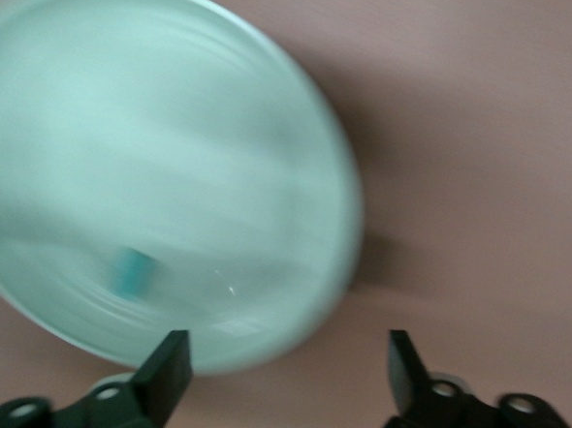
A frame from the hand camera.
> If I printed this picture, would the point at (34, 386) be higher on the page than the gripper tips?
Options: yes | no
no
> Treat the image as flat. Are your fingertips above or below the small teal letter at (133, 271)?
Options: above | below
below
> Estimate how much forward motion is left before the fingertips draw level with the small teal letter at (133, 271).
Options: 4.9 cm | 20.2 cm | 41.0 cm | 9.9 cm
4.9 cm
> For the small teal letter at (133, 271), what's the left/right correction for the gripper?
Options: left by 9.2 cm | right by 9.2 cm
left by 9.2 cm
